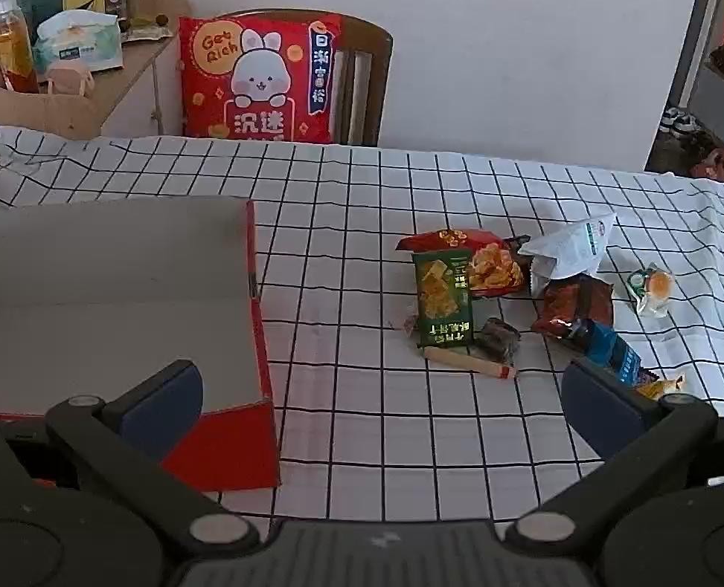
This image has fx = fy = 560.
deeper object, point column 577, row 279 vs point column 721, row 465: Point column 577, row 279
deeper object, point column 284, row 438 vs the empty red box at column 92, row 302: The empty red box at column 92, row 302
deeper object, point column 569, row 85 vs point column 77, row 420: Point column 569, row 85
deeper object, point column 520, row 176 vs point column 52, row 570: Point column 520, row 176
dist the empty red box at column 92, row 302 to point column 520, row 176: 21.3 in
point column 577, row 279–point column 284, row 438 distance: 11.9 in
